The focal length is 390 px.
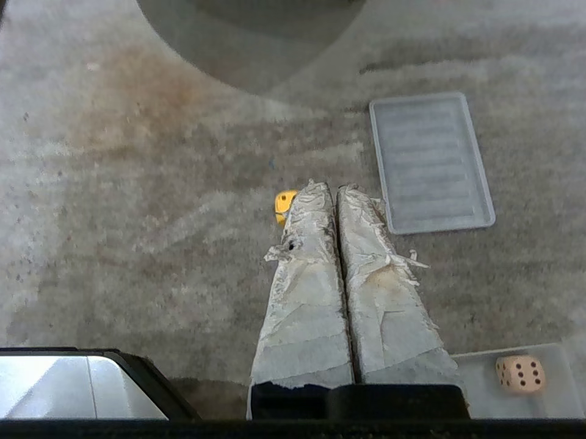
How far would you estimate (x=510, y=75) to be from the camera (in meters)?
0.78

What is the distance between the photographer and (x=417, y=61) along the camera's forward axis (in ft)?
2.63

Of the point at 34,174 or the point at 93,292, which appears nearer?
the point at 93,292

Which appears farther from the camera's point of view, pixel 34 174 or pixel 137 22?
pixel 137 22

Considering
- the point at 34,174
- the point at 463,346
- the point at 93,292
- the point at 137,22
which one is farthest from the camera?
the point at 137,22

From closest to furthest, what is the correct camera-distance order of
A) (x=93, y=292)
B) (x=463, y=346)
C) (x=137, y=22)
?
(x=463, y=346)
(x=93, y=292)
(x=137, y=22)

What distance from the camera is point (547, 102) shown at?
75.2cm

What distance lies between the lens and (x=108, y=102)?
82.4 cm

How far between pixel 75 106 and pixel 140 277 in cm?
41.0

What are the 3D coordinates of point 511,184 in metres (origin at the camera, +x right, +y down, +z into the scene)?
(0.396, -0.063, 0.701)

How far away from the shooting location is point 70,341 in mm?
663

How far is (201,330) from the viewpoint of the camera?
0.66 m

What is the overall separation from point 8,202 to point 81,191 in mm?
145

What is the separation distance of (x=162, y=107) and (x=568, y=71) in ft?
2.71

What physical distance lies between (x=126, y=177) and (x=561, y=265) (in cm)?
79.9

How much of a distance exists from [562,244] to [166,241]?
2.281ft

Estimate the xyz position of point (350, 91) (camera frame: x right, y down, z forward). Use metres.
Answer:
(0.116, -0.258, 0.789)

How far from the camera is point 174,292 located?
681 mm

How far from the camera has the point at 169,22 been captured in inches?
34.82

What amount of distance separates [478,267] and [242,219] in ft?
1.38

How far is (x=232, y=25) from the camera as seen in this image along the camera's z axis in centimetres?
86.9

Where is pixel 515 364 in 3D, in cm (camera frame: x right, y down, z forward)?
(32.3, 21.1, 55.8)
